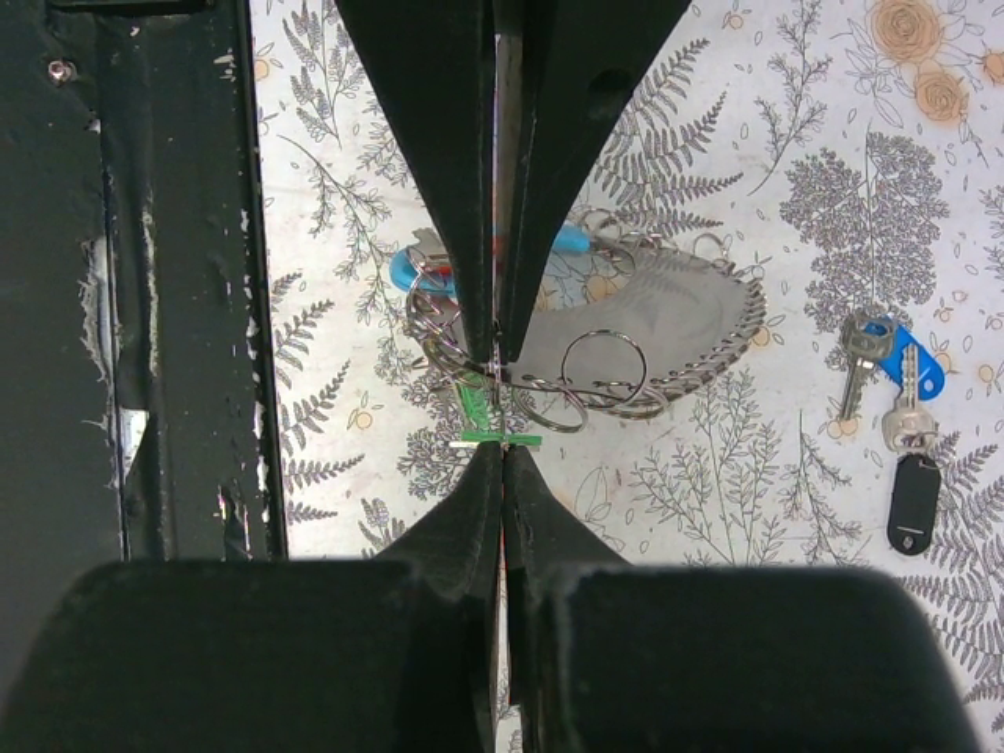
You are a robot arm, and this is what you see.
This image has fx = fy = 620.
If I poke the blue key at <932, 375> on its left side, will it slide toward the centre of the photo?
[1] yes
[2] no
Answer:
2
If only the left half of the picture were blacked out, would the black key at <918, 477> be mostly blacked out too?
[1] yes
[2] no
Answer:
2
